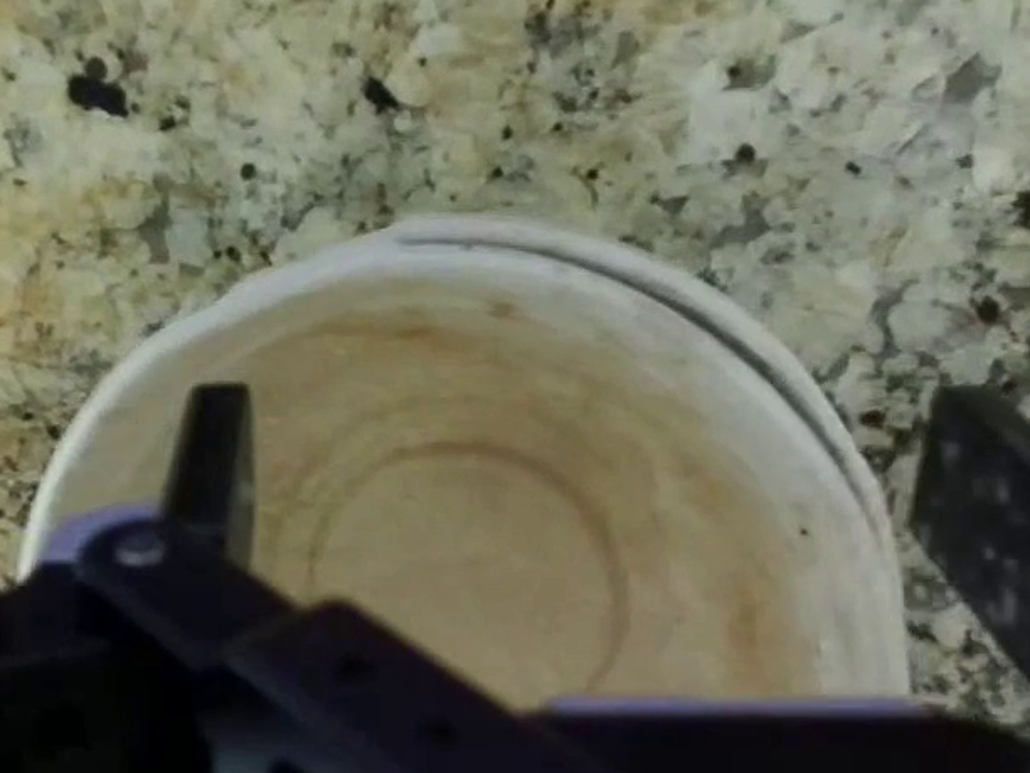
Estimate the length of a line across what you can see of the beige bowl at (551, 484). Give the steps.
Actual size: about 17.9 cm
Opposite edges: (121, 364), (897, 582)
Size in the image = sqrt((897 - 121)^2 + (582 - 364)^2) = 806 px
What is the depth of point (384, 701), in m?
0.088
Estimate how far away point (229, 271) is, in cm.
35.1
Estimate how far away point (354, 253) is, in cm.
27.6
